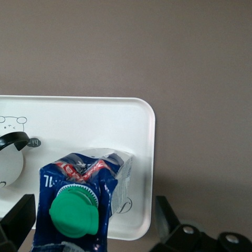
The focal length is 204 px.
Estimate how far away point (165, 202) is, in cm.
13.5
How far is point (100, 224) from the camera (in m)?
0.134
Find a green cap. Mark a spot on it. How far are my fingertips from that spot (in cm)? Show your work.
Where the fingertips would meet: pixel (97, 200), depth ≈ 16.4 cm
Green cap: pixel (74, 214), depth ≈ 13.2 cm
Forward = object depth - fingertip depth = 13.2 - 16.4 = -3.2 cm
Right of the fingertips ≈ -1.3 cm
Down from the fingertips ≈ -0.3 cm
Total distance = √(forward² + right² + down²) = √((-3.2)² + (-1.3)² + (-0.3)²) = 3.5 cm
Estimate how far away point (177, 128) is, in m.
0.317
